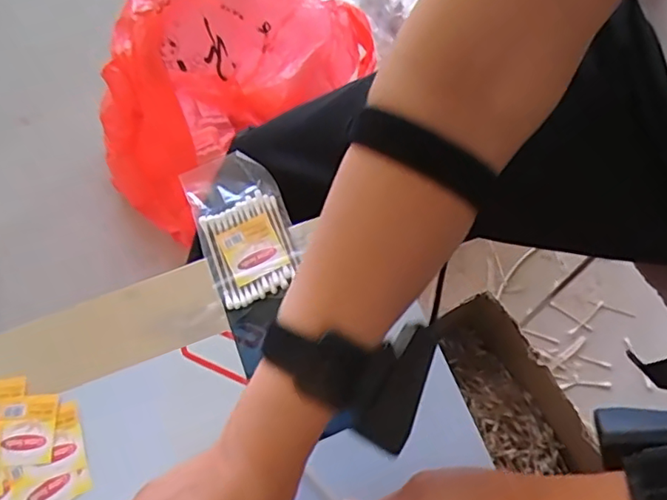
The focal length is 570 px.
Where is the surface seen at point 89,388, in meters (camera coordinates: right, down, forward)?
(-0.162, 0.092, 0.380)

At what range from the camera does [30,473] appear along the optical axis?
0.359 meters

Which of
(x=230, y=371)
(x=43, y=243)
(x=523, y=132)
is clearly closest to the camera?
(x=523, y=132)

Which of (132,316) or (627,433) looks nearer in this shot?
(627,433)

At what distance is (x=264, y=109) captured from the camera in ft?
2.508

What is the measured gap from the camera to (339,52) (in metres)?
0.758

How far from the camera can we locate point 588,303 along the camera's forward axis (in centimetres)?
82.6

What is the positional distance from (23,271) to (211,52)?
0.463m

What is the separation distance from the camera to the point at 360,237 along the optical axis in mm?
268

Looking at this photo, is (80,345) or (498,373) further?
(498,373)

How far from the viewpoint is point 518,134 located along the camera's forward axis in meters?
0.278

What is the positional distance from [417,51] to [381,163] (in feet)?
0.174

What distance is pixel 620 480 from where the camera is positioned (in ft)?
0.905

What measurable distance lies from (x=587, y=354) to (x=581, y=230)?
0.477 m

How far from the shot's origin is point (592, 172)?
0.388m

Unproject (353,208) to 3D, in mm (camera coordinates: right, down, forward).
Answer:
(10, -20, 270)

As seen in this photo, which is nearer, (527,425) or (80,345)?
(80,345)

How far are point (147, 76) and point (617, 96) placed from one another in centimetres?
59.3

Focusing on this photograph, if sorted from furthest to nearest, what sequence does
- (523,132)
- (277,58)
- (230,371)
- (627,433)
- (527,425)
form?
(277,58)
(527,425)
(230,371)
(627,433)
(523,132)

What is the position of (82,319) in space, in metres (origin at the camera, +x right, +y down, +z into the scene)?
(-0.172, 0.048, 0.393)

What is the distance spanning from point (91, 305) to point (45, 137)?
67.5cm

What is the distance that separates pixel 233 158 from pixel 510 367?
50.6cm

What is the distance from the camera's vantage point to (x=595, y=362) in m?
0.801
